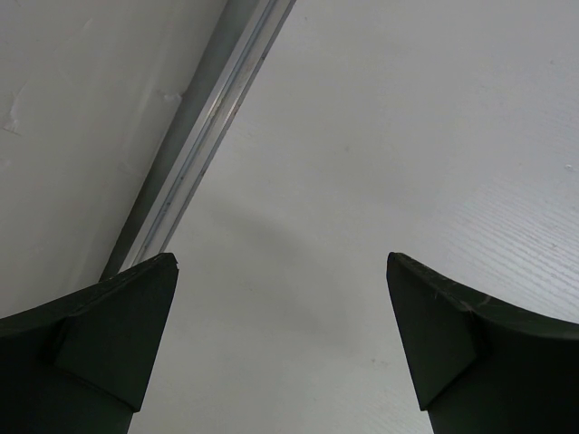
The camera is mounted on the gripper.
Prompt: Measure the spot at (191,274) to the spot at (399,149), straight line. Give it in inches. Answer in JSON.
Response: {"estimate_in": 8.0}

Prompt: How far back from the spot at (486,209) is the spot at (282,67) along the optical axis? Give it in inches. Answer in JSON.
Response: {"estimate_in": 2.1}

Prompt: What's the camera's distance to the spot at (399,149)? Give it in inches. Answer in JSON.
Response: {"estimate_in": 10.8}

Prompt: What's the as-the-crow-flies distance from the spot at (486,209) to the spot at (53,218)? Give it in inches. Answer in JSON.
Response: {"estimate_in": 14.0}

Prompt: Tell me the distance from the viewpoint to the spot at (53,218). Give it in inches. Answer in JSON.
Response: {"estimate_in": 12.2}

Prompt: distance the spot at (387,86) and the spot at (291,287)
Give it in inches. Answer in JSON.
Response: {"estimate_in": 7.0}

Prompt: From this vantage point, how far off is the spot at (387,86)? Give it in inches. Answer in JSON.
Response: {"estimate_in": 11.1}

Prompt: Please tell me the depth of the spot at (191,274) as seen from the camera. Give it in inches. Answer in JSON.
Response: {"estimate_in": 12.3}

